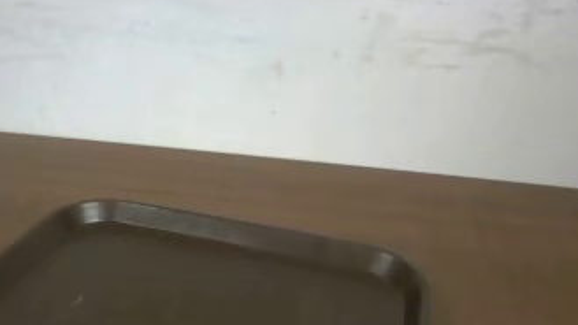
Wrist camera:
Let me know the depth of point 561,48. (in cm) 57.6 cm
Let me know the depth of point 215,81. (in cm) 61.2 cm
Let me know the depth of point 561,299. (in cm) 43.2 cm
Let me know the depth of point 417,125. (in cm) 61.5 cm
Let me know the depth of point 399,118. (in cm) 61.3 cm
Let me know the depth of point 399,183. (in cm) 60.0 cm
